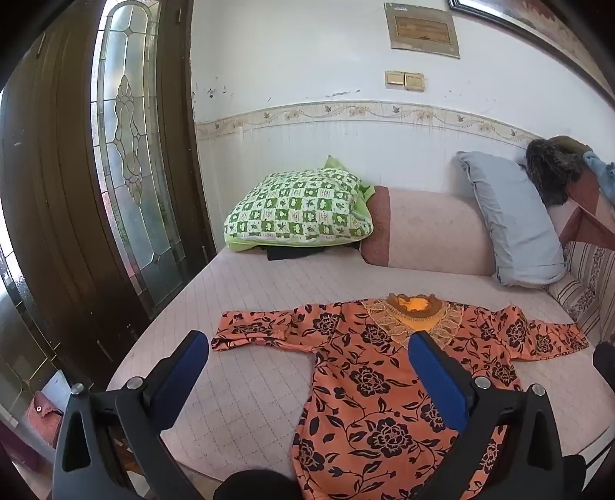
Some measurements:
How far does the bed seen at (246,284) lie from the point of view of this shot? -> Around 70.7 centimeters.
Estimate depth: the dress seen at (369,388). -> Around 37.7 centimeters.
In terms of distance to the camera, which is greater: the point at (406,122) or the point at (263,126)? -> The point at (263,126).
Give me the direct distance from the bed seen at (246,284) to the dress seen at (369,388). -> Around 47.4 centimeters.
Estimate the camera's range to the point at (269,265). -> Around 78.9 centimeters.
Estimate the real-world distance between the point at (406,122) and the point at (335,318). -> Around 87.0 centimeters.
